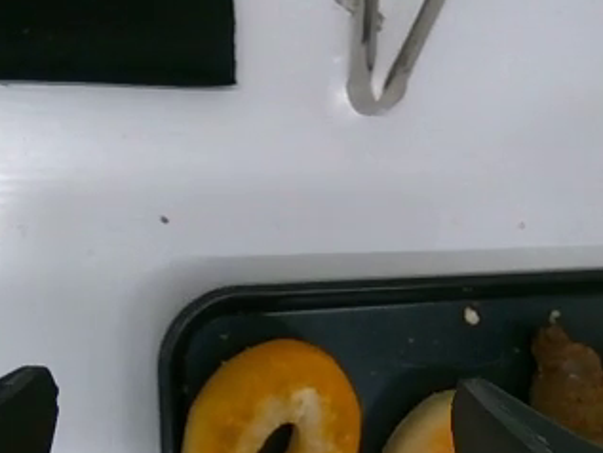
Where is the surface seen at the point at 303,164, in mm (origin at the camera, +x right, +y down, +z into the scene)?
(1, -30, 377)

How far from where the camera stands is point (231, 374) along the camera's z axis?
1.090ft

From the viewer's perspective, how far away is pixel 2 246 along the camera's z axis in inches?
12.81

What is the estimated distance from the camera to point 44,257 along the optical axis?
332 mm

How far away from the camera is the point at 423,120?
40.1 centimetres

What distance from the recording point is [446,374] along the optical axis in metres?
0.404

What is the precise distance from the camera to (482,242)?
0.414 metres

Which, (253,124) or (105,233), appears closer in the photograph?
(105,233)

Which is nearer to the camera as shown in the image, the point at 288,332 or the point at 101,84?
the point at 101,84

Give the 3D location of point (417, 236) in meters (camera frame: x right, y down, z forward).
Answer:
(0.061, 0.006, 0.400)

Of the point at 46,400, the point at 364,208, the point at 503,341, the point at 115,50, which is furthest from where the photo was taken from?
the point at 503,341

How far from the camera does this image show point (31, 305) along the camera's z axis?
0.329 meters

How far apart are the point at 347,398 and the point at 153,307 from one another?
3.98 inches

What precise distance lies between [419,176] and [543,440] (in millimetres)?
302

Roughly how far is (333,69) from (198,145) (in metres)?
0.080

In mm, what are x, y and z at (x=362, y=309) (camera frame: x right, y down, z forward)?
(31, 43, 387)

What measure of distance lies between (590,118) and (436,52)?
105 millimetres

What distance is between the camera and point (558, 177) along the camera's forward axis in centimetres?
43.2

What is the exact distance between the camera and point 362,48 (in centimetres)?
38.9

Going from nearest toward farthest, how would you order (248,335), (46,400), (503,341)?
(46,400), (248,335), (503,341)

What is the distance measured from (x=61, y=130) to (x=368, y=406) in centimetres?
20.4

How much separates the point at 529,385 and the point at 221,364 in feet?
0.590

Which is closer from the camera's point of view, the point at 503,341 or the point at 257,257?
the point at 257,257
